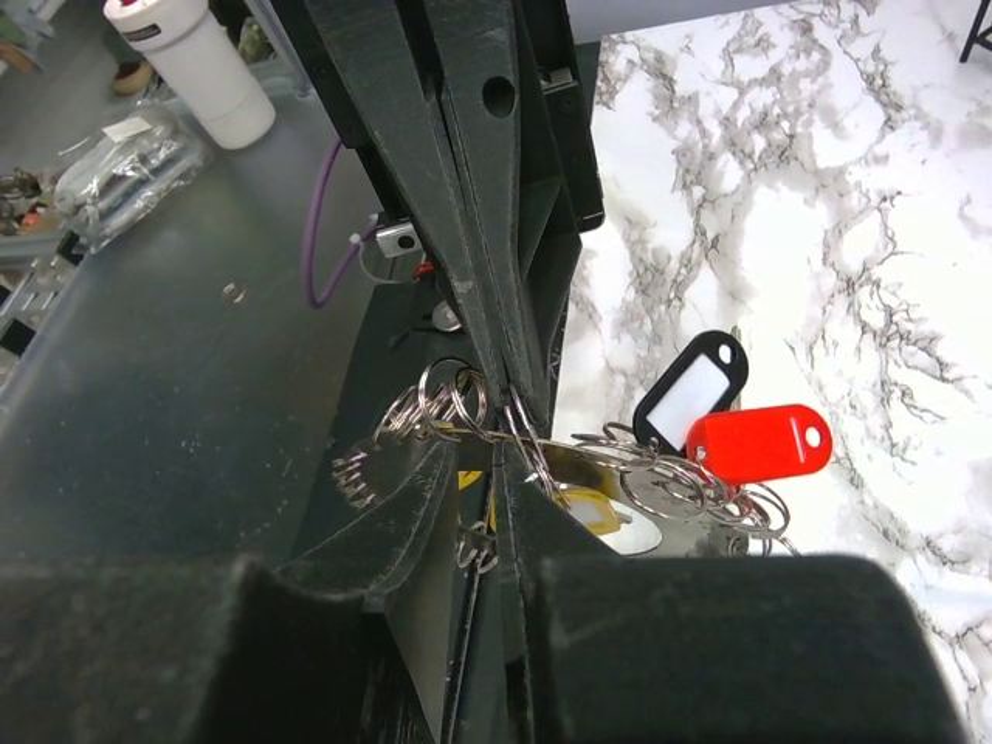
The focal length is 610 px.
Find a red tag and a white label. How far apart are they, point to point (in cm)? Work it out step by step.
Red tag: pixel (755, 445), depth ≈ 17.6 cm
White label: pixel (690, 399), depth ≈ 18.9 cm
Difference in the image plane ≈ 2.0 cm
Depth difference = 18.9 − 17.6 = 1.3 cm
Straight-line distance = √(difference in the image plane² + depth difference²) = √(2.0² + 1.3²) = 2.4 cm
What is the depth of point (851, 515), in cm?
31.6
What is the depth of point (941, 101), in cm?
43.6
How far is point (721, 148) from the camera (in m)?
0.475
